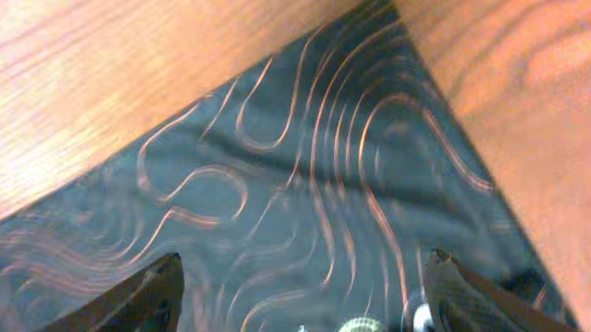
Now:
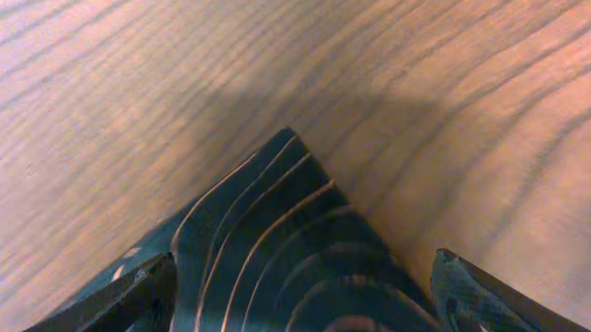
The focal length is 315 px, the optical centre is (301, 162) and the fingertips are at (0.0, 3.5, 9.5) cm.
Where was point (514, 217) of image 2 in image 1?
[486, 54]
